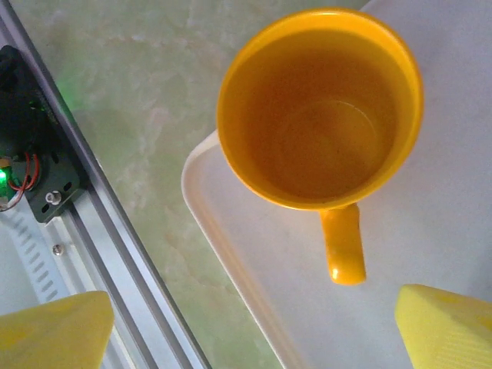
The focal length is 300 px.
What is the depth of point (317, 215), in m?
0.210
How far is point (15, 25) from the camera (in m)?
0.338
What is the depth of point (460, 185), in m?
0.182
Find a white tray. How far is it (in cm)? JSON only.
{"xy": [426, 226], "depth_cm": 18.7}
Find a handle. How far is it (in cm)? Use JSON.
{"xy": [340, 222], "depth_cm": 13.2}
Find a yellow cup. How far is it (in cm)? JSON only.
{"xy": [320, 107], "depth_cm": 20.1}
